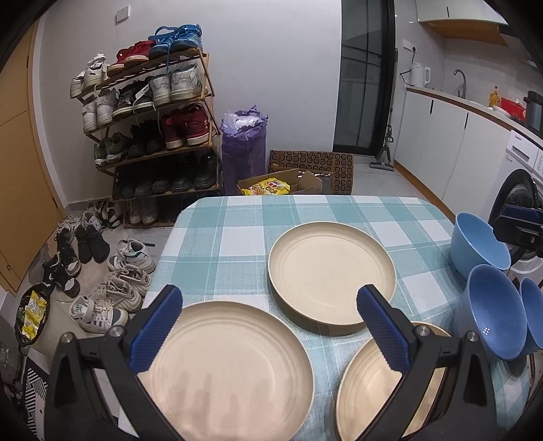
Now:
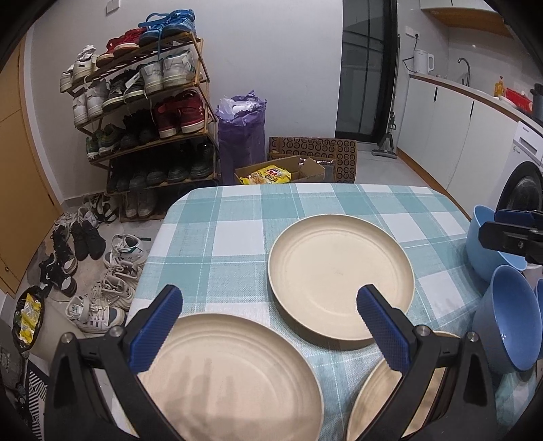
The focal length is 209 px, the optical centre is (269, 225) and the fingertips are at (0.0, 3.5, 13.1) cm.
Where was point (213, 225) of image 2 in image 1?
[220, 230]
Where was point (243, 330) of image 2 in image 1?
[245, 316]
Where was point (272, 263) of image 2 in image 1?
[271, 262]
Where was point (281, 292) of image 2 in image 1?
[279, 286]
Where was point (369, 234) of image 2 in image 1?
[358, 239]
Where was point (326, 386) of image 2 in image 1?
[318, 366]
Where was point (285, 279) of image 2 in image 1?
[283, 275]
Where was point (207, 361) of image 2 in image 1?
[212, 344]
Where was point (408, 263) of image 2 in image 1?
[391, 264]
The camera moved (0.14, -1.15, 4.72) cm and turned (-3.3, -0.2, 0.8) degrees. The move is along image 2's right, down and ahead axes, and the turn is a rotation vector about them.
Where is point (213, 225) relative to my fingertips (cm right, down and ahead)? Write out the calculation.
In image 1: (220, 230)
Lens distortion: small
Corrected for the turn = (220, 230) rotated by (3.3, 0.2, -0.8) degrees = (221, 219)
Disparity in x = 221 − 213 = 8 px, too small to triangulate
Depth by eye ≈ 34.2 cm
Right of the camera ≈ -9.4 cm
Down from the camera ≈ 0.0 cm
Offset = (right, down, depth) − fingertips = (-9.4, 0.0, 34.2) − (0.0, 3.5, 13.1) = (-9.4, -3.5, 21.1) cm
If I closed now, would that point be between the fingertips? no
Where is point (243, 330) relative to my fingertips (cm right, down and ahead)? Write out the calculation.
In image 1: (245, 316)
Lens distortion: too large to triangulate
Depth by eye ≈ 19.6 cm
Right of the camera ≈ -2.8 cm
Down from the camera ≈ 11.0 cm
Offset = (right, down, depth) − fingertips = (-2.8, 11.0, 19.6) − (0.0, 3.5, 13.1) = (-2.8, 7.5, 6.5) cm
If I closed now, would that point be between the fingertips? no
